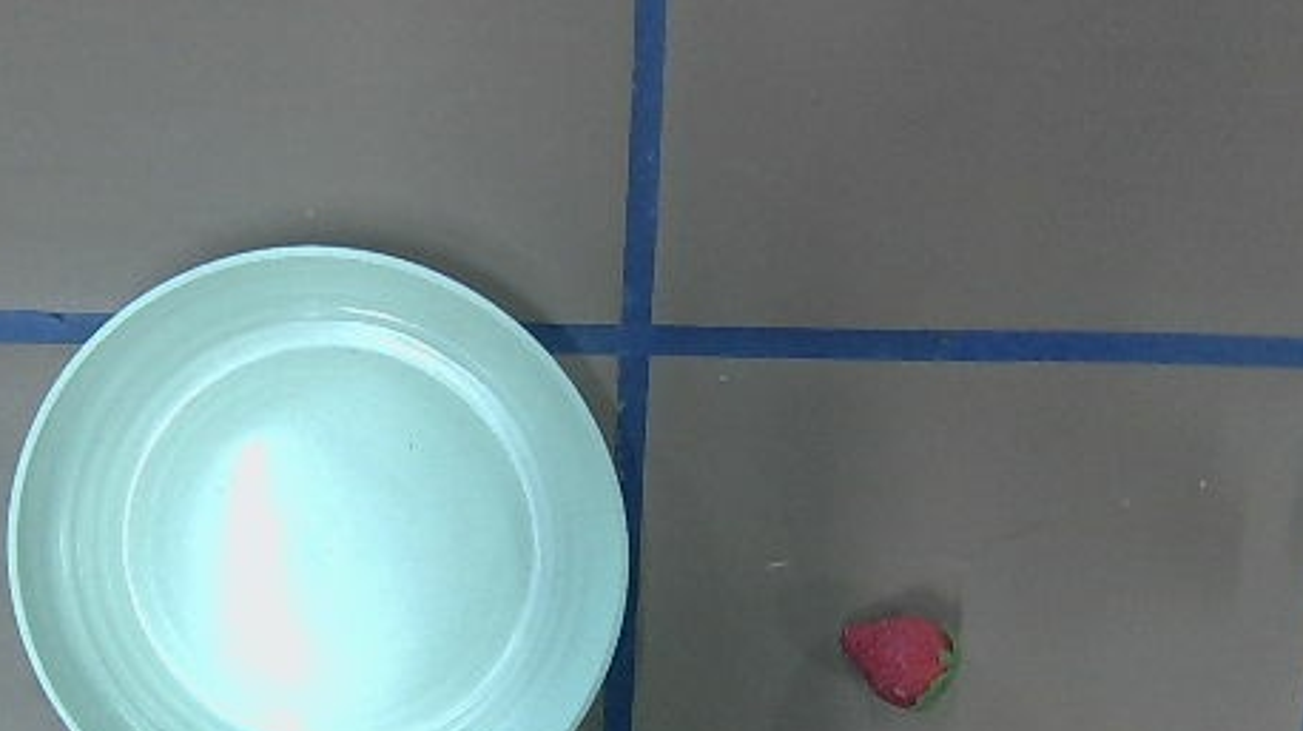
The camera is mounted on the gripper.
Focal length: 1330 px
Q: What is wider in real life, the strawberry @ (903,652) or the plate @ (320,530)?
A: the plate
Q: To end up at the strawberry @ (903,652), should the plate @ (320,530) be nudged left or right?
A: right
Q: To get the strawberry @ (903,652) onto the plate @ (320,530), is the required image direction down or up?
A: up
